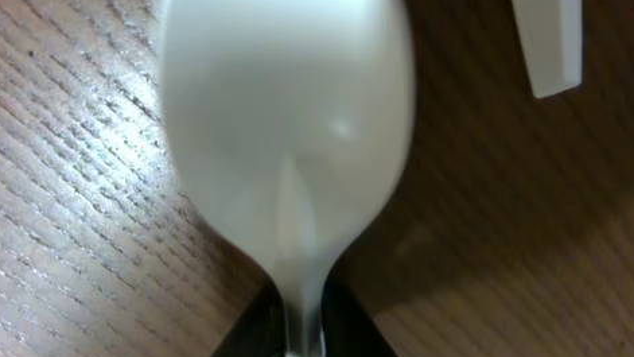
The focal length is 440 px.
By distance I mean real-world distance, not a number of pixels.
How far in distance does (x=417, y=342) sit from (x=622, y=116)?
2.53 inches

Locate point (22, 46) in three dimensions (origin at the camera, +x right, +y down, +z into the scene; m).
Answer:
(-0.049, -0.022, 0.068)

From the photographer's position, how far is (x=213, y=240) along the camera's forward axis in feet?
0.29

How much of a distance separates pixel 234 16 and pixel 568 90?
0.194 feet

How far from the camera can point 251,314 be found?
0.08 meters

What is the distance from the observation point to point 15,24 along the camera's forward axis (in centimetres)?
6.7

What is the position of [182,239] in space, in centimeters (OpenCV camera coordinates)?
(-2.7, 1.2, 8.8)

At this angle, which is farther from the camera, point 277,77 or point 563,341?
point 563,341

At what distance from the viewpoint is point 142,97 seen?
0.07 metres

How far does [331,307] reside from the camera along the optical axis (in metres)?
0.08

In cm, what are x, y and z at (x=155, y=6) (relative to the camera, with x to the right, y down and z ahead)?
(-2.6, -2.7, 6.7)

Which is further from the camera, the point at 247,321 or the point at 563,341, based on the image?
the point at 563,341

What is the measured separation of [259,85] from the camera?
2.80 inches

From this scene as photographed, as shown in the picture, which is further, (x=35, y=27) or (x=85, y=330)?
(x=85, y=330)

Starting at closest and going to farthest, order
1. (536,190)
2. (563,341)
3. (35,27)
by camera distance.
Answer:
(35,27), (536,190), (563,341)

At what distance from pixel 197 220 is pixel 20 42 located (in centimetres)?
4.3

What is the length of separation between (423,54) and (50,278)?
8.7 cm

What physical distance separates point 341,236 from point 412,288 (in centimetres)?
2.4

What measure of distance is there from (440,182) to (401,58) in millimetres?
27

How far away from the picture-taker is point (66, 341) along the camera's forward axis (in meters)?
0.10

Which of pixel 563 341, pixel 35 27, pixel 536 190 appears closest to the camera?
pixel 35 27

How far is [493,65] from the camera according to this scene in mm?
75

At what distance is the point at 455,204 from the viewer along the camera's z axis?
0.288 feet
